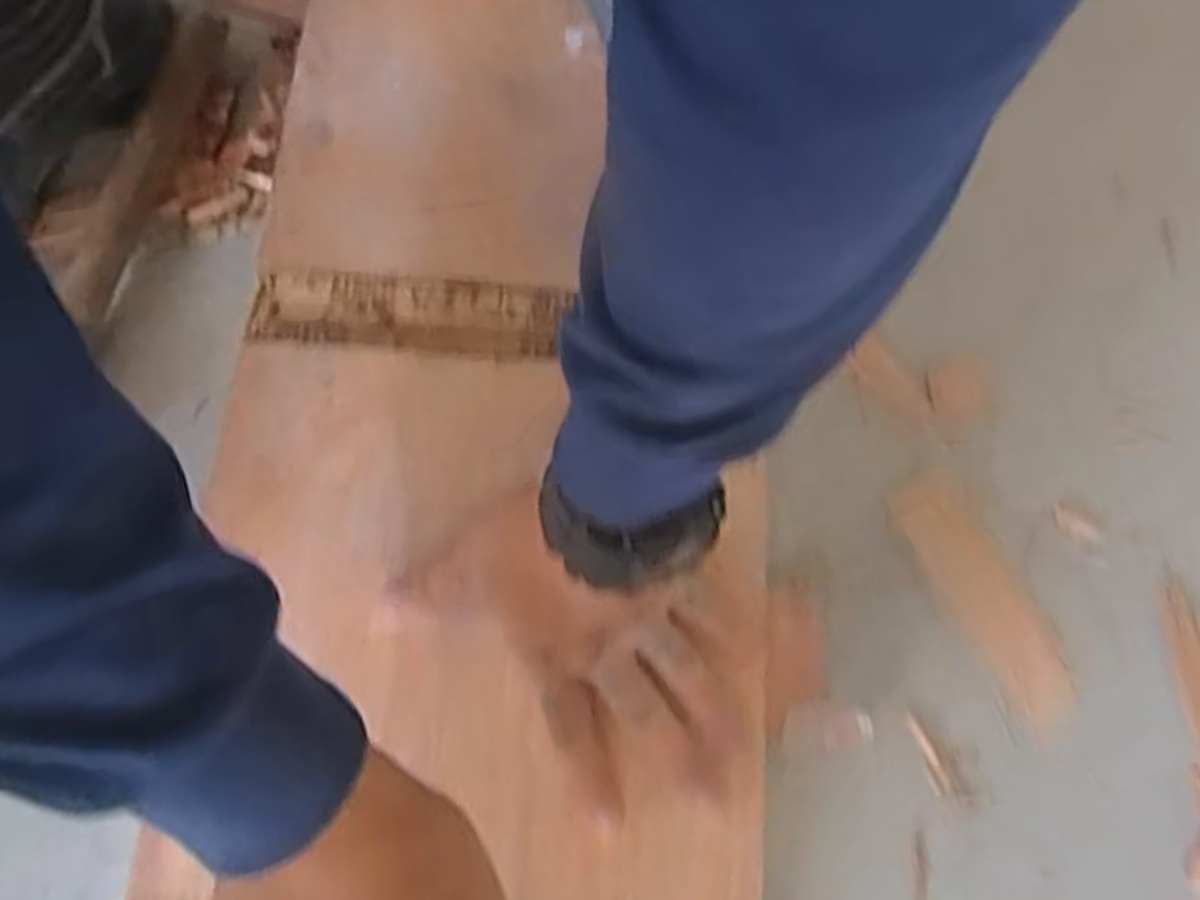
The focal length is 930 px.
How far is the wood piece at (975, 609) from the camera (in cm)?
47.5
